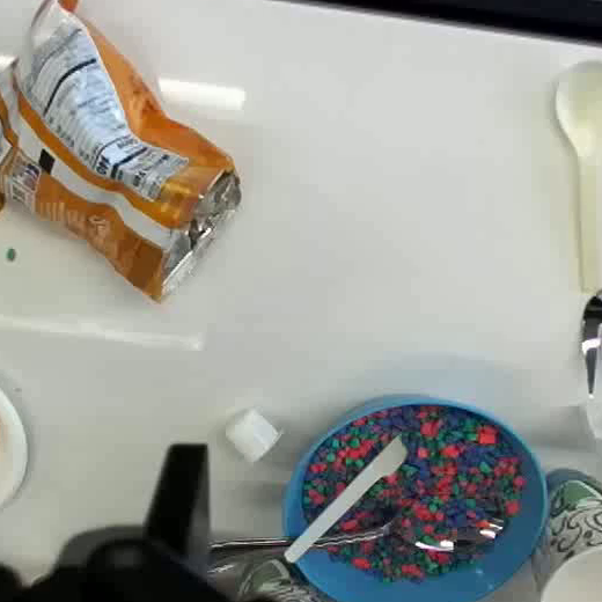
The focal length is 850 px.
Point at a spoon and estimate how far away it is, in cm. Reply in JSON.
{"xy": [588, 86], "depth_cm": 49.6}
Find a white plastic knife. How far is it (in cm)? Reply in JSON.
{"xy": [388, 462], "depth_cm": 56.8}
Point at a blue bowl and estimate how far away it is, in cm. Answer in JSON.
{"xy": [397, 597], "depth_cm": 61.1}
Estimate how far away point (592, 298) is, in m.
0.559
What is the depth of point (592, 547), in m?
0.521
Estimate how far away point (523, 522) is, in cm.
58.2
